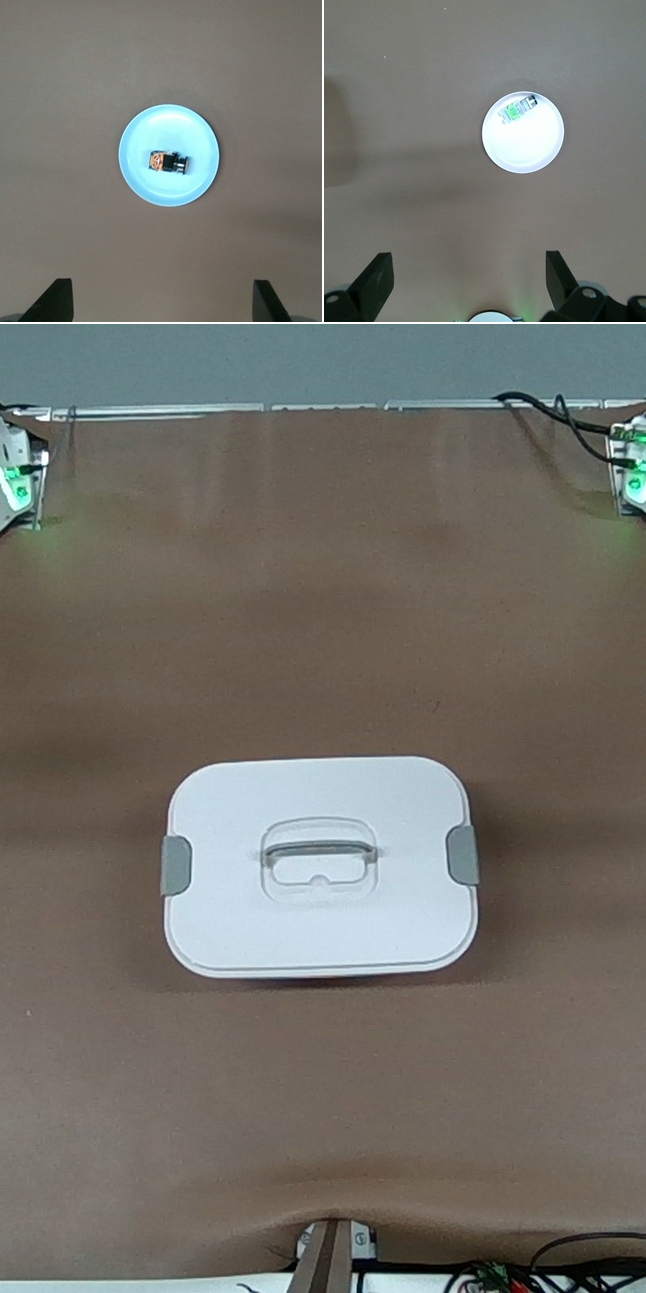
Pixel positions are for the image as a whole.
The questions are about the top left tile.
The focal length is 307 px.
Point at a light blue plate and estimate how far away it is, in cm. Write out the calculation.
Position in the image: (165, 192)
Opposite edges: (169, 104), (169, 206)
Size in the image = 206 - 104 = 102 px
Physical size ≈ 18.5 cm
Distance from the camera = focal length × physical size / size in the image = 307 × 18.5 / 102 = 55.7 cm
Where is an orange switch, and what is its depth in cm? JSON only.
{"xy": [168, 162], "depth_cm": 54.2}
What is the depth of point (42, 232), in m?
0.647
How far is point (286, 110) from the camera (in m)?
0.524
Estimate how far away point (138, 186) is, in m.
0.582
